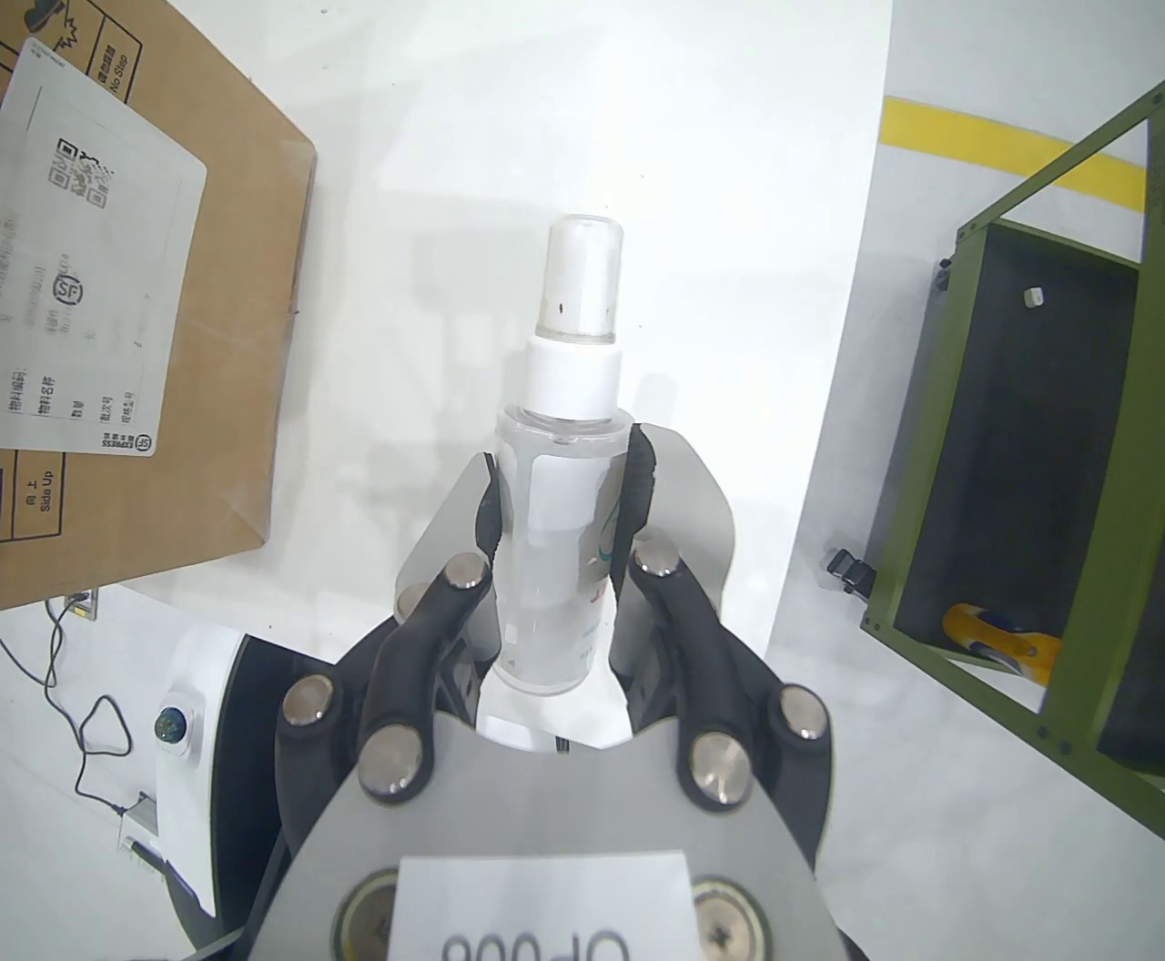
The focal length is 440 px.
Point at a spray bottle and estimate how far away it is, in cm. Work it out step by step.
Pixel: (564, 435)
Opposite edges: (498, 445), (623, 464)
Size in the image = √((623 - 498)² + (464 - 445)²) = 126 px
Physical size ≈ 3.2 cm
Distance from the camera = focal length · physical size / size in the image = 440 · 3.2 / 126 = 11.2 cm
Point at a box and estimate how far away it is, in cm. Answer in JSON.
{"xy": [179, 491], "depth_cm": 19.9}
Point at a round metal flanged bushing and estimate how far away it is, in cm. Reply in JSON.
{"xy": [309, 699], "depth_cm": 6.9}
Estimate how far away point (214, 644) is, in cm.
57.7
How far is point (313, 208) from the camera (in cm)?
24.5
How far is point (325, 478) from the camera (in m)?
0.25
